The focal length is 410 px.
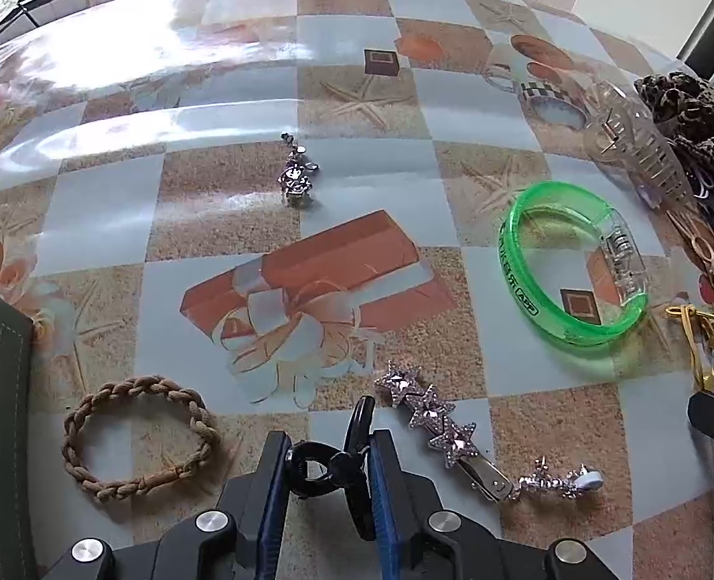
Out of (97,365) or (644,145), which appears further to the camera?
(644,145)

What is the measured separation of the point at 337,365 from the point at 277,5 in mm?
261

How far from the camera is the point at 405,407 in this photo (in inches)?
5.61

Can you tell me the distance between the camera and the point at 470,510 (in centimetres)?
12.8

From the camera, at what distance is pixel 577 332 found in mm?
149

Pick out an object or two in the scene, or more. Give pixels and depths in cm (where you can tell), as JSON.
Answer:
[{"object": "small black hair clip", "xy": [327, 471], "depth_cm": 11.1}, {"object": "brown braided hair tie", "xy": [138, 442]}, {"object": "star hair pin", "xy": [424, 414], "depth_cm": 13.5}, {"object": "silver charm", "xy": [296, 173], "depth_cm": 18.0}, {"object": "grey box", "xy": [3, 348], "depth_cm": 11.6}]

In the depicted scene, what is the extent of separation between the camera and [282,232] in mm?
169

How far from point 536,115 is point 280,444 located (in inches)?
9.05

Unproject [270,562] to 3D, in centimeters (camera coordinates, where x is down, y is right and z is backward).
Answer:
(5.3, -1.6, -6.6)

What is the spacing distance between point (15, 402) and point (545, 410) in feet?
0.697

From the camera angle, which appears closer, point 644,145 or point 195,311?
point 195,311

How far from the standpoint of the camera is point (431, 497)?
0.273 ft

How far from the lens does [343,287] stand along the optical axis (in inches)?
6.31

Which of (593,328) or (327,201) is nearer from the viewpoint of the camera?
(593,328)

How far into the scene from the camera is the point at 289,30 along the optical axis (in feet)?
0.762

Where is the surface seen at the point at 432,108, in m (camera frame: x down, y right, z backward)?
(-0.100, 0.042, -0.210)

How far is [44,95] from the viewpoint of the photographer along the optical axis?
0.672 feet

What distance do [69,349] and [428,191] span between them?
0.561ft
